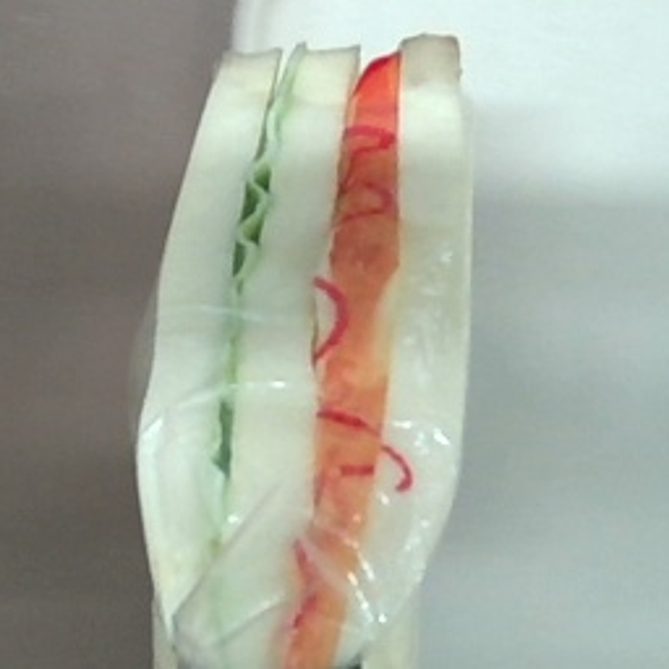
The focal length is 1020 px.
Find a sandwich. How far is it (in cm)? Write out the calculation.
Pixel: (304, 393)
Edges: (140, 490), (448, 509)
Size in pixels = sqrt((448 - 140)**2 + (509 - 490)**2) = 309 px
Real size ~ 4.5 cm
Depth = focal length * real size / size in pixels = 1020 * 4.5 / 309 = 14.9 cm
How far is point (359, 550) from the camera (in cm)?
14.1
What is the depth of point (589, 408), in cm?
30.9
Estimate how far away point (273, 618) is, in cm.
13.5
